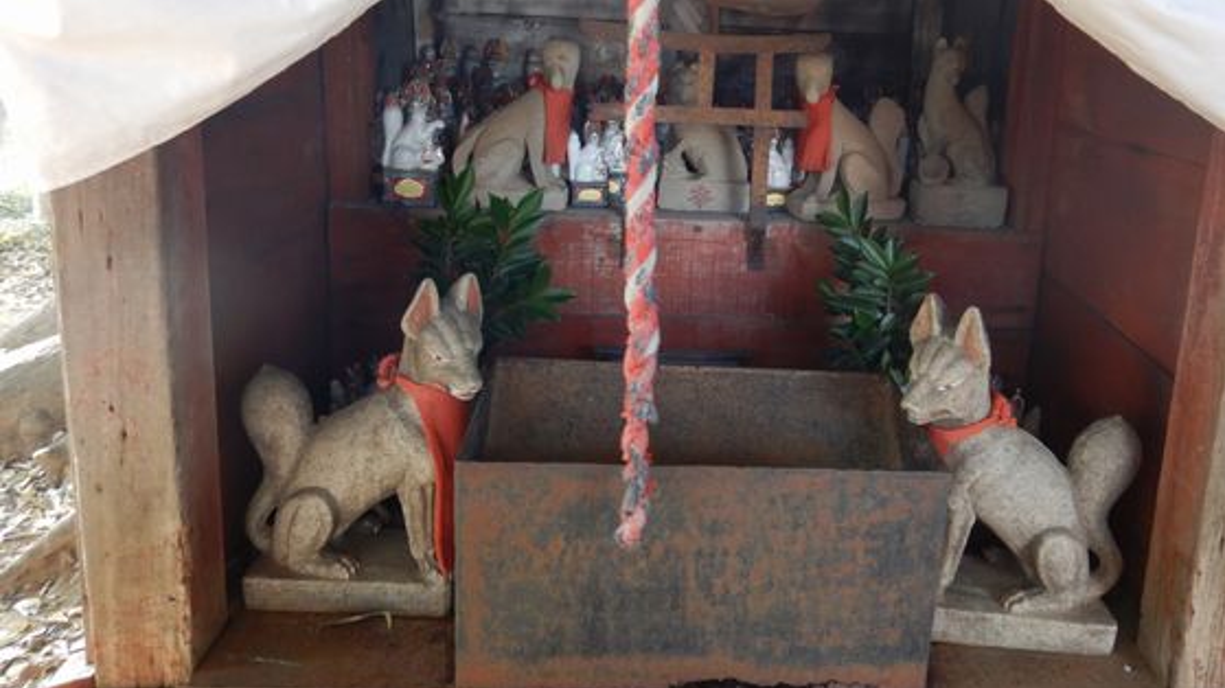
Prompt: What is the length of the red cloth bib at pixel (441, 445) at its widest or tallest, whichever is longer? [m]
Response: 0.23 metres.

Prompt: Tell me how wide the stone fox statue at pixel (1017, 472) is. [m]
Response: 0.23 metres.

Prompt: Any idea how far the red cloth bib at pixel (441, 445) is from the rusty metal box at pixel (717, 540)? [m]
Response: 0.31 metres.

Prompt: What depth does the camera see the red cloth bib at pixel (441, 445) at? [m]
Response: 1.32 metres.

